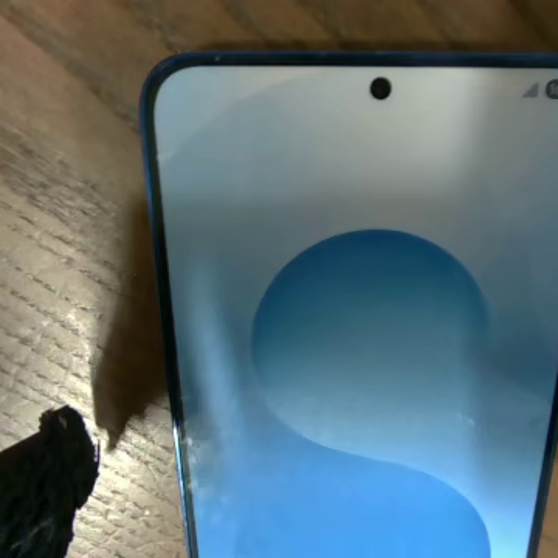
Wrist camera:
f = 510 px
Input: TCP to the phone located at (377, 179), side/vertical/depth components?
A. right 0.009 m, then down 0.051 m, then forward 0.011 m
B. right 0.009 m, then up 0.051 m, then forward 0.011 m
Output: B
